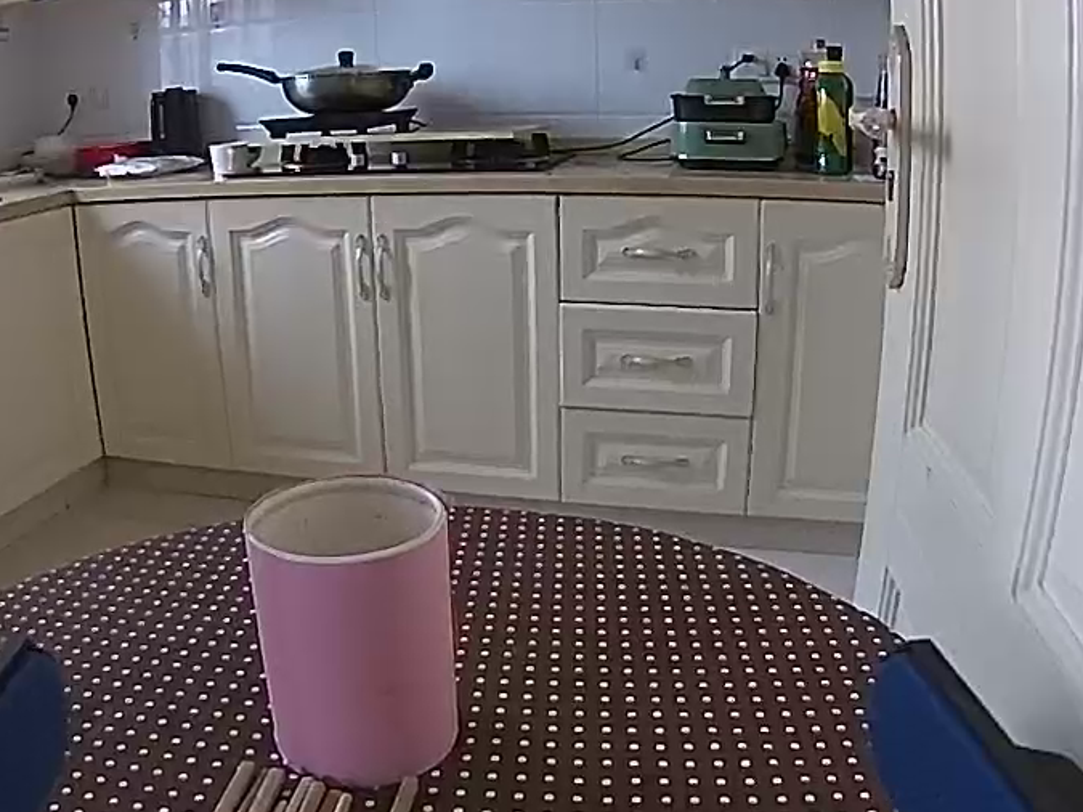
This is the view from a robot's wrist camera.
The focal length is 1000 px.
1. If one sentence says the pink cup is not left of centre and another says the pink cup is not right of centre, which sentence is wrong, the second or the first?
The first
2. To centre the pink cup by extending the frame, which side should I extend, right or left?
Left
